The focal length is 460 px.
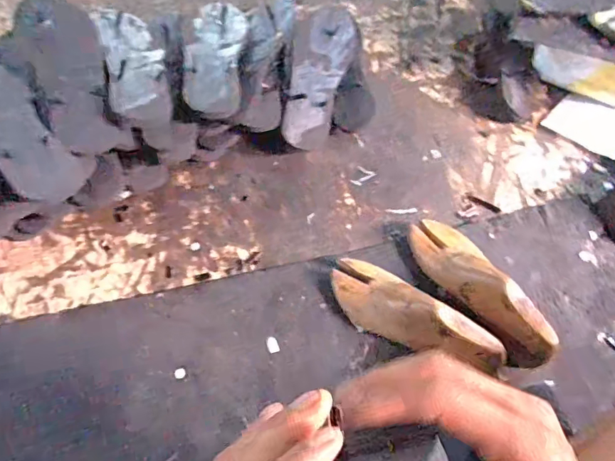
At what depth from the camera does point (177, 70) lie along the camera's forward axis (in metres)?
0.629

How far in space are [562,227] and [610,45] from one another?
281 millimetres

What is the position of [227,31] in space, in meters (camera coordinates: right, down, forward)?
(-0.116, -0.288, 0.678)

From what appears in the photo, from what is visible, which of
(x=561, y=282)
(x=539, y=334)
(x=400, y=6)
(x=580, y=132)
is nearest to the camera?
(x=539, y=334)

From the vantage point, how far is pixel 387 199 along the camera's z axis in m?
0.690

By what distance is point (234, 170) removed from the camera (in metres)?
0.721

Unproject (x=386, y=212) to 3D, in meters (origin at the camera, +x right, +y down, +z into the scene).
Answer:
(0.114, -0.026, 0.666)

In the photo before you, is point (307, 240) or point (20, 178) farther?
point (307, 240)

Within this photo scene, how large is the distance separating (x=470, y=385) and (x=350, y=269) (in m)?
0.383

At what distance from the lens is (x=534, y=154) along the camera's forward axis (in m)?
0.703

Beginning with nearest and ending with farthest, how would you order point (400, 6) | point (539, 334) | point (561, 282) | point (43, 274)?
1. point (539, 334)
2. point (561, 282)
3. point (43, 274)
4. point (400, 6)

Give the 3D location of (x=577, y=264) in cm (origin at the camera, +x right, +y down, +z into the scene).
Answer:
(35.8, 4.5, 60.3)

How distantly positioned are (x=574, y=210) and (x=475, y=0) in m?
0.487

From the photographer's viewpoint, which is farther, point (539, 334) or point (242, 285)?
point (242, 285)

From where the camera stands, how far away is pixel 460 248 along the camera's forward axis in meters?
0.591

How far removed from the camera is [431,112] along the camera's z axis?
2.428 ft

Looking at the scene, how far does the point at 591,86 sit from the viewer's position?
70.5 cm

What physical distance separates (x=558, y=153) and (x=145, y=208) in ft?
2.090

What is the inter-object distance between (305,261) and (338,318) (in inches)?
3.84

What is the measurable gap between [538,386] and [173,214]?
543 mm

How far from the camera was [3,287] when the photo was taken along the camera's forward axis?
2.151 feet

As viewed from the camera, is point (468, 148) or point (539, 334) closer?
point (539, 334)

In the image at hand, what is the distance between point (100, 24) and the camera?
2.058 feet
